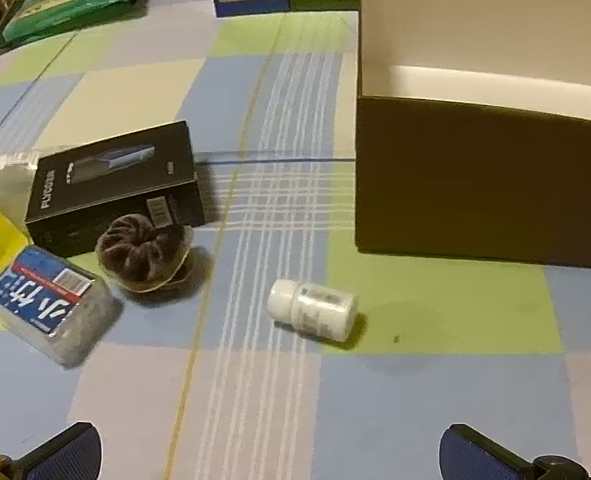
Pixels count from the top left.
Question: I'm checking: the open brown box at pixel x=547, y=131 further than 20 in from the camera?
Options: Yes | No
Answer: No

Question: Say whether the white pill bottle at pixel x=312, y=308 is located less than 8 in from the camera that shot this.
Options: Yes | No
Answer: No

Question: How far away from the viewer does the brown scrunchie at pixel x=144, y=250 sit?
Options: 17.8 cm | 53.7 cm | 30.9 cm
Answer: 30.9 cm

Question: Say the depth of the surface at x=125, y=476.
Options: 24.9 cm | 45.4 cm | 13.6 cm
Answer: 24.9 cm

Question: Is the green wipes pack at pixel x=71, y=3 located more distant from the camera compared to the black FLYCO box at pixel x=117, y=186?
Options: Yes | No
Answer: Yes

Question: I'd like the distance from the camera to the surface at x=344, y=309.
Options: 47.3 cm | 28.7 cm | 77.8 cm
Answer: 28.7 cm

